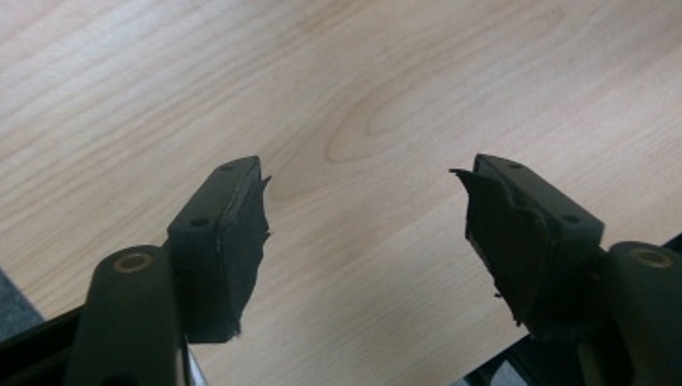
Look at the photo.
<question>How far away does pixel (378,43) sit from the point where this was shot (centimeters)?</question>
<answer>~17.9 centimeters</answer>
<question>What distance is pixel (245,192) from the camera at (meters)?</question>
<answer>~0.096 meters</answer>
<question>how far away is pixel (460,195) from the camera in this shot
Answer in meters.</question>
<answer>~0.193 meters</answer>
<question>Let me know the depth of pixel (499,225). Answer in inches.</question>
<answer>~3.8 inches</answer>
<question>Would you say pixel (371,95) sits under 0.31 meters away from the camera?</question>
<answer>yes</answer>
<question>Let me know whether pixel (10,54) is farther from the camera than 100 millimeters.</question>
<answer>yes</answer>
